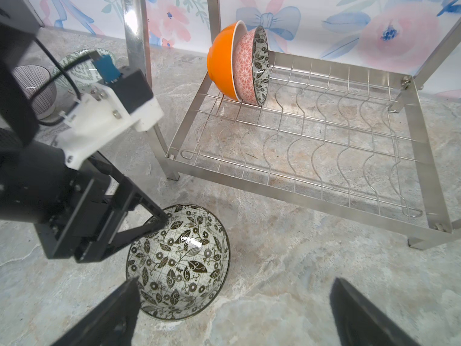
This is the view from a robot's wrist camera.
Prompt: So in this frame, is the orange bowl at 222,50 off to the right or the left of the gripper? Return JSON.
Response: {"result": "left"}

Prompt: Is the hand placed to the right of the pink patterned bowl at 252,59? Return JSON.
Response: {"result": false}

